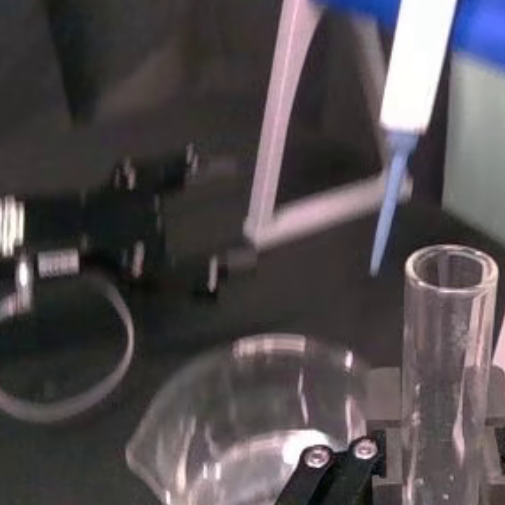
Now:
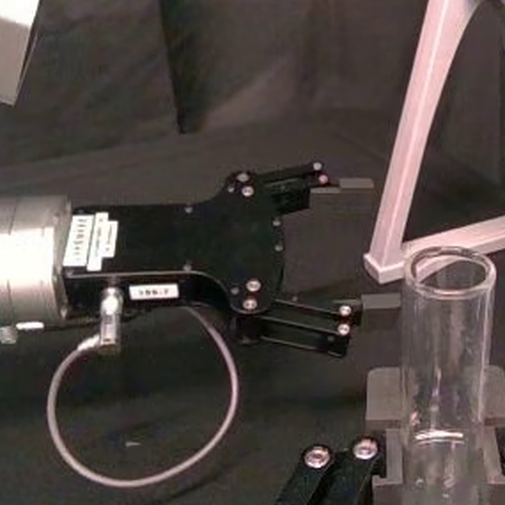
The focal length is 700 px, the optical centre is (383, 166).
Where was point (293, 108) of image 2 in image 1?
[180, 93]
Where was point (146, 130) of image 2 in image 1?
[39, 120]
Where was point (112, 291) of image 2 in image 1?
[24, 265]
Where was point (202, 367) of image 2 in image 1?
[105, 321]
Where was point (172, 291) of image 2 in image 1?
[73, 264]
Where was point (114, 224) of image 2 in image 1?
[20, 212]
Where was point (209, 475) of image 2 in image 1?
[115, 407]
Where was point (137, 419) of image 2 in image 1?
[51, 370]
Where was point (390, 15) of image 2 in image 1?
[265, 4]
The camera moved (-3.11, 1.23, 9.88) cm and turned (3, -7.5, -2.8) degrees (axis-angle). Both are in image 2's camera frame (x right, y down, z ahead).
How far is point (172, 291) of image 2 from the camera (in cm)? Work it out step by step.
Match in image 1: (73, 264)
Lens distortion: small
With the camera's turn undone = (73, 264) rotated by (-3, 7.5, 2.8) degrees = (170, 284)
Shift in y = 284 - 291 = -7 px, too small to triangulate
Depth ≈ 31.8 cm
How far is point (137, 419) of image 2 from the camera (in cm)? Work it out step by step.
Match in image 1: (51, 370)
Lens distortion: small
With the camera's turn undone = (51, 370) rotated by (-3, 7.5, 2.8) degrees = (143, 385)
Shift in y = 385 - 419 = -34 px
Pixels from centre = 385 - 166 = 219 px
Depth = (focal length × move down - pixels from centre × move ahead) / shift = (700 × 1.23 - 219 × 9.88) / (-34) = (861 - 2163.72) / (-34) = -1302.72 / (-34) = 38.3 cm
